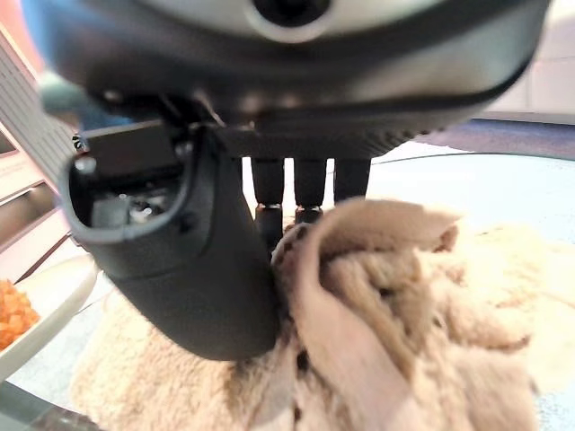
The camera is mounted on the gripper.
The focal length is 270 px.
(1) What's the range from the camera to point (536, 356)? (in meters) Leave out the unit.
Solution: 0.092
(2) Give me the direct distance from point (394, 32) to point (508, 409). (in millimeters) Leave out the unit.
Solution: 110
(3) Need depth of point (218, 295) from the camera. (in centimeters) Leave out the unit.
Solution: 7.3
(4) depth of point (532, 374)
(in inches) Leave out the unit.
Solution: 3.5
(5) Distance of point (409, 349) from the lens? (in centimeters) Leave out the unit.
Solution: 9.1
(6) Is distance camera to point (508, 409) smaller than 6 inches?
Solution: Yes
